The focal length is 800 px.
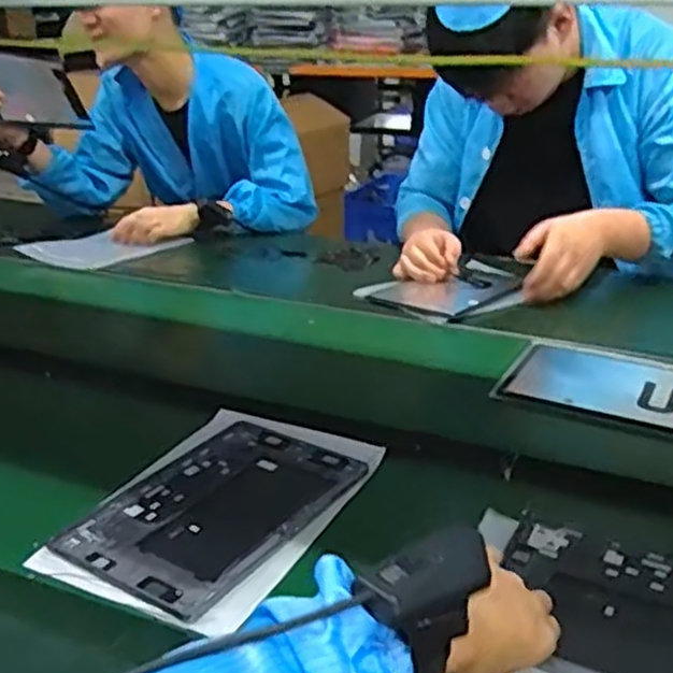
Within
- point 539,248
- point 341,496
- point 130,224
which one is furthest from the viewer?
point 130,224

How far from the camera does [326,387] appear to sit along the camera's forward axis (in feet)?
5.020

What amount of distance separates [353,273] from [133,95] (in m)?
0.704

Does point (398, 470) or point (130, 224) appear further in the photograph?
point (130, 224)

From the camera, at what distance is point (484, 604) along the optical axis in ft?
1.514

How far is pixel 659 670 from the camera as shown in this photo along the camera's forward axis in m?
0.532

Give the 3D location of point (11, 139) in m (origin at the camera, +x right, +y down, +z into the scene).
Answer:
(-0.634, -0.382, 1.597)

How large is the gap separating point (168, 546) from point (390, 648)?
343mm

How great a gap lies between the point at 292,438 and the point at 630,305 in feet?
2.448

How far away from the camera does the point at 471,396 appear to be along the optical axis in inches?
53.70

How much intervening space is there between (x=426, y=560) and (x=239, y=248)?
1.220 metres

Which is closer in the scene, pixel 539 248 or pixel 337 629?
pixel 337 629

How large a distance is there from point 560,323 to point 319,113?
166.1cm

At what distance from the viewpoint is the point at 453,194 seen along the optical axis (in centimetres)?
159.1

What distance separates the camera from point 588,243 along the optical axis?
3.881 ft

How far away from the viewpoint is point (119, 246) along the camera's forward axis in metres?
1.552

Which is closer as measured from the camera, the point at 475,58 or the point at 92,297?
the point at 475,58

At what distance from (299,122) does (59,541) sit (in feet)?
7.152

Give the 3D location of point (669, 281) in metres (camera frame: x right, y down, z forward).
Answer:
(0.582, -0.096, 1.395)

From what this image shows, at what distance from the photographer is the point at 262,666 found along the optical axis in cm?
33.2

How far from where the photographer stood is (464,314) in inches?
44.76

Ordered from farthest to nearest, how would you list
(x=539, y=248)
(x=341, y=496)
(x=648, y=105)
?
(x=648, y=105) → (x=539, y=248) → (x=341, y=496)

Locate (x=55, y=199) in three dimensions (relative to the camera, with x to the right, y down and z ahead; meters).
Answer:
(-0.606, -0.293, 1.755)
